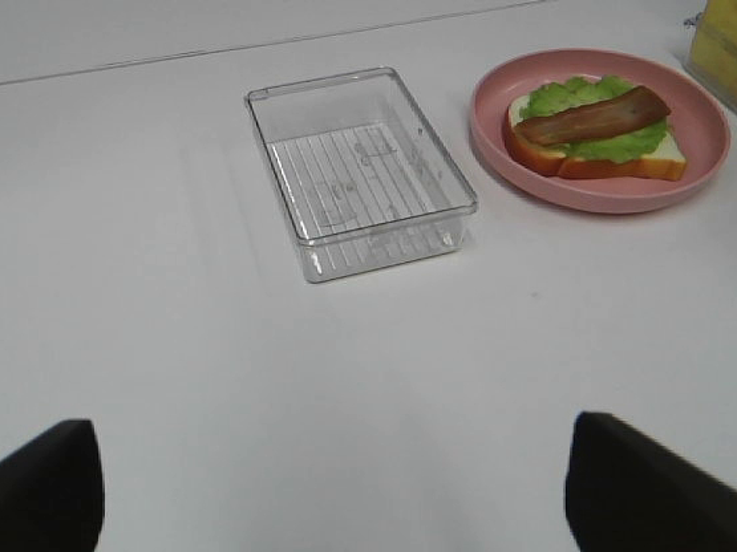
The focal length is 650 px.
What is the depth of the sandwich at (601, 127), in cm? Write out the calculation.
True span ≈ 13.3 cm
Opposite edges: (503, 126), (669, 128)
Span in the image = √((669 - 503)² + (128 - 126)²) = 166 px
Distance from the camera = focal length · true span / span in the image = 650 · 13.3 / 166 = 52.1 cm
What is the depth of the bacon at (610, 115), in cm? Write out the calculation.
True span ≈ 11.9 cm
Opposite edges: (528, 140), (662, 100)
Span in the image = √((662 - 528)² + (140 - 100)²) = 140 px
Distance from the camera = focal length · true span / span in the image = 650 · 11.9 / 140 = 55.2 cm
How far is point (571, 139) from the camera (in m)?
0.534
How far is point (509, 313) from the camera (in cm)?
45.5
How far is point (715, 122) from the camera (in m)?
0.548
